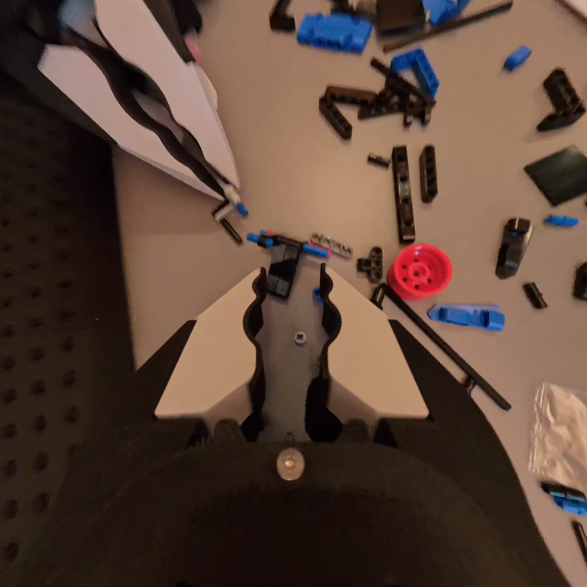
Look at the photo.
Operator: As seen in the photo, which lies farther from the camera: the surface at 67,341 or the surface at 502,472?
Robot: I think the surface at 67,341.
Operator: Compute the depth of the surface at 7,302 in camera coordinates.
Robot: Estimated at 175 millimetres.
Operator: How far back from the lens is the surface at 219,367?
Robot: Estimated at 74 millimetres.
Operator: Okay, the surface at 186,576 versus the surface at 102,186: which one's closer to the camera?
Robot: The surface at 186,576 is closer.
Operator: I'm wondering how far the surface at 7,302 is from the surface at 102,186.
Robot: Estimated: 107 millimetres.
Operator: How far off is the surface at 67,341 from the surface at 502,472?
Robot: Somewhere around 223 millimetres.
Operator: Depth to the surface at 389,584, please.
Robot: Depth: 37 millimetres.
Operator: How far off is the surface at 389,584 from the surface at 219,367?
Robot: Approximately 56 millimetres.
